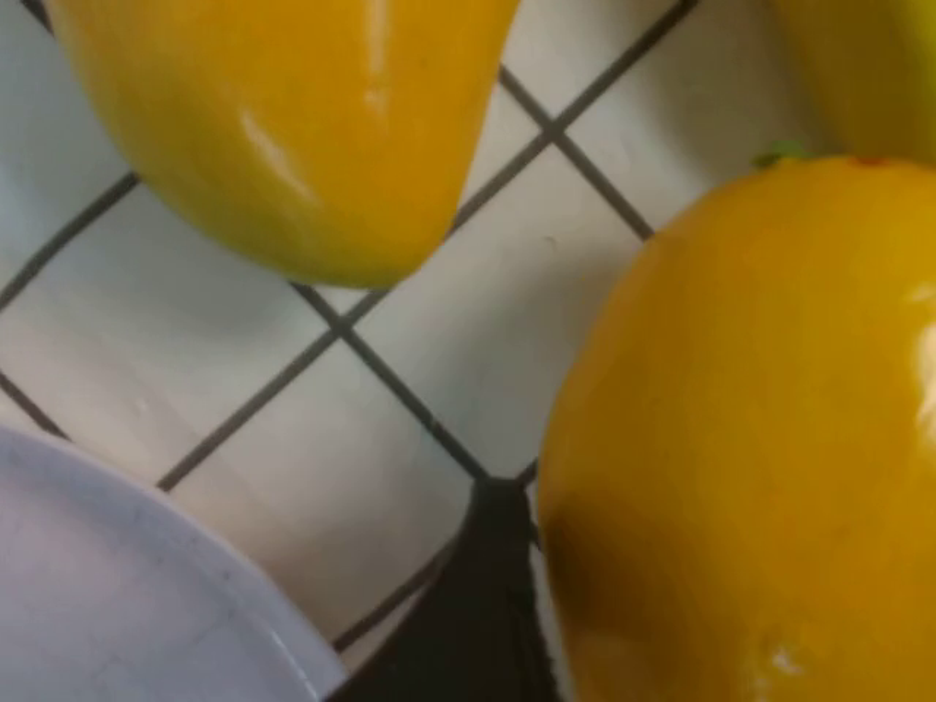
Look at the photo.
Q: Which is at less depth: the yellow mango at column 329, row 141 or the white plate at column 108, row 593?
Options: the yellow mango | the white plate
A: the yellow mango
